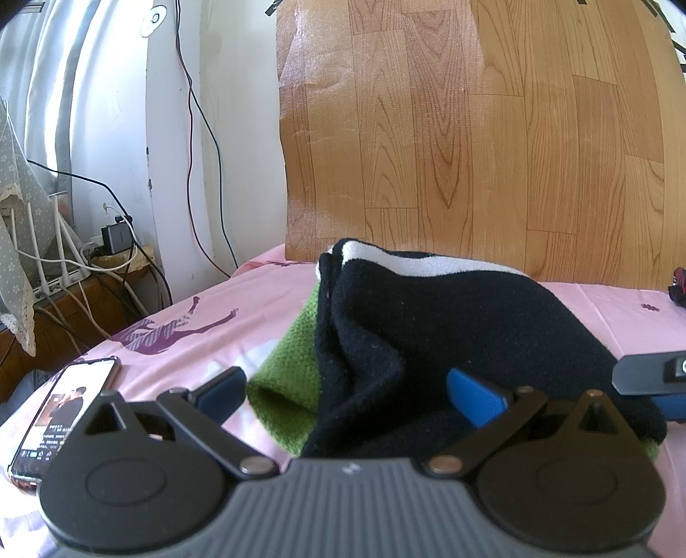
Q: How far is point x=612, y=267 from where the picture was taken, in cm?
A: approximately 39.5 cm
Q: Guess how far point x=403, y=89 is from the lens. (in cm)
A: approximately 42.6 cm
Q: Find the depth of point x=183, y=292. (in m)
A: approximately 0.581 m
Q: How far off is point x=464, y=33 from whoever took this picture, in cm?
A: approximately 35.2 cm
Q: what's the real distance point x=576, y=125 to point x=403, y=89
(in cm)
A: approximately 27.9 cm
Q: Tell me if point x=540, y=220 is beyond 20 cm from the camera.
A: yep
